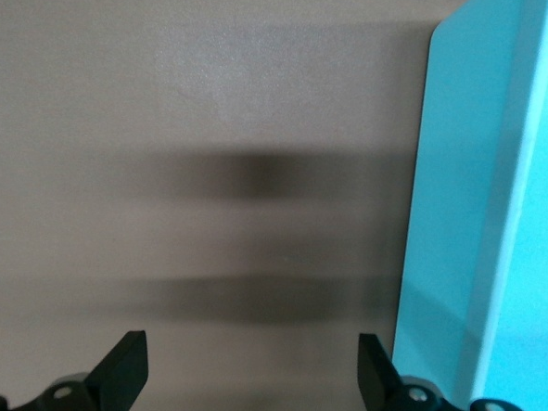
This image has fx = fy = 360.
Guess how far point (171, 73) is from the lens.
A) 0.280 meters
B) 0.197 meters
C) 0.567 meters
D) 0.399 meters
B
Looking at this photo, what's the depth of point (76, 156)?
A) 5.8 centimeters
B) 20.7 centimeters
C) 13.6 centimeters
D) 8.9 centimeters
B
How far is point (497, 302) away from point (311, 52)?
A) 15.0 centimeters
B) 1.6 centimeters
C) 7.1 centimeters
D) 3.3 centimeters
A
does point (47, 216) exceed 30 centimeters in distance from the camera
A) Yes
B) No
B
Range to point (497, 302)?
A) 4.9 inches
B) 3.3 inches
A
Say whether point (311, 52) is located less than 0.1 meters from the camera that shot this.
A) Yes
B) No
B
